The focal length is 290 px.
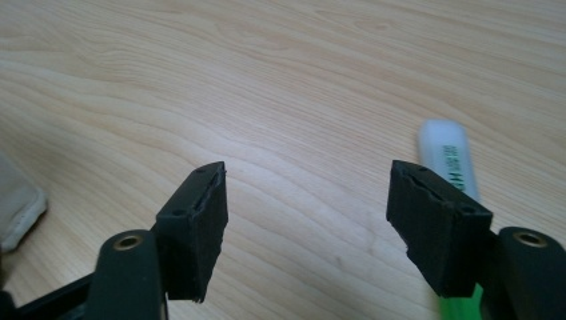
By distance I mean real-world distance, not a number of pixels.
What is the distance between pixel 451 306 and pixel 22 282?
198 mm

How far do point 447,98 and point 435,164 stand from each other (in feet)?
0.233

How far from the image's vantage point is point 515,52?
0.221 meters

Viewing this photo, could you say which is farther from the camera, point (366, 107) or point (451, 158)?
point (366, 107)

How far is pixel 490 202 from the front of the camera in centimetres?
15.6

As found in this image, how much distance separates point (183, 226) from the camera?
0.066m

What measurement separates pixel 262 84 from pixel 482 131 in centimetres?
15.0

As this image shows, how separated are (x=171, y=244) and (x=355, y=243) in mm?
106

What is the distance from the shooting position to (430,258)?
0.248ft

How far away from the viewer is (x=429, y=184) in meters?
0.080

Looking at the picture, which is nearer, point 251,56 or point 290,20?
point 251,56

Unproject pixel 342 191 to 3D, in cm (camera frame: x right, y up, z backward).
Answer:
(3.4, -1.8, -16.5)

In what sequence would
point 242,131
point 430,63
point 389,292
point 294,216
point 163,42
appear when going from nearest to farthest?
point 389,292, point 294,216, point 242,131, point 430,63, point 163,42

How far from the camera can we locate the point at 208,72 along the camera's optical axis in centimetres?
22.7

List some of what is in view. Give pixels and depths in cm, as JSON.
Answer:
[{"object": "green-and-white marker", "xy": [449, 160], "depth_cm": 15.4}]

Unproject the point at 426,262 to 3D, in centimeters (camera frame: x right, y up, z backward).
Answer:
(3.9, -2.7, -7.7)

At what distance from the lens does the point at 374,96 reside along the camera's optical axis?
0.668 feet

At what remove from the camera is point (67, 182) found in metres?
0.178
